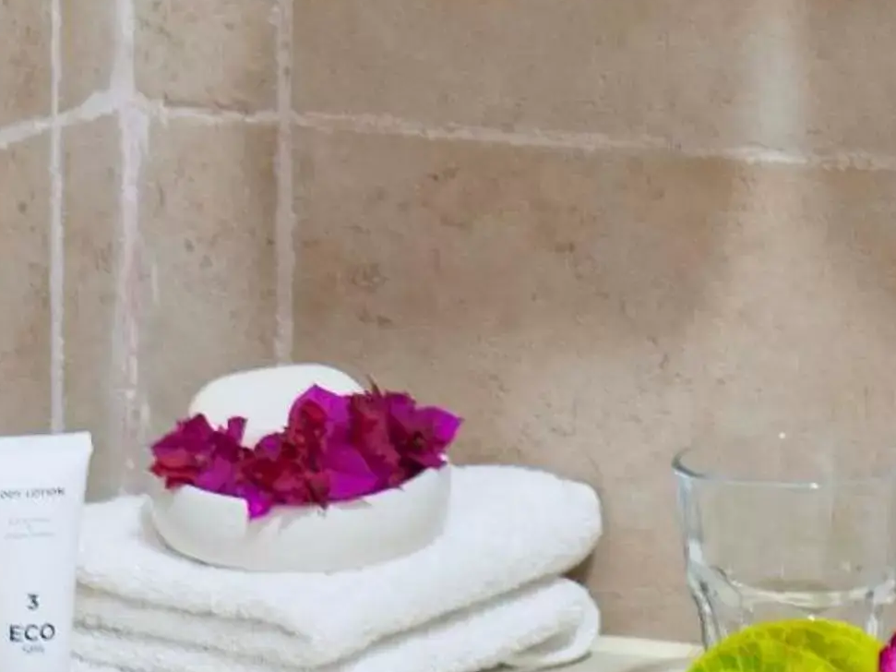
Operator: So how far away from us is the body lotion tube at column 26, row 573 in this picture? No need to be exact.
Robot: 6 ft
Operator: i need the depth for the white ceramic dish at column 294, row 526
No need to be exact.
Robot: 6 ft
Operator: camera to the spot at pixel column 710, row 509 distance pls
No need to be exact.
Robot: 6 ft
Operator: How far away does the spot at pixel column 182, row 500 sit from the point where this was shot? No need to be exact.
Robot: 7 ft
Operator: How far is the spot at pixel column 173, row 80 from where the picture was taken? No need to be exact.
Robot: 7 ft
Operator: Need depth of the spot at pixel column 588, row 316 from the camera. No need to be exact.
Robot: 7 ft
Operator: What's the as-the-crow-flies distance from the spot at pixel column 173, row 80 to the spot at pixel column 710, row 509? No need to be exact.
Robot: 1 ft
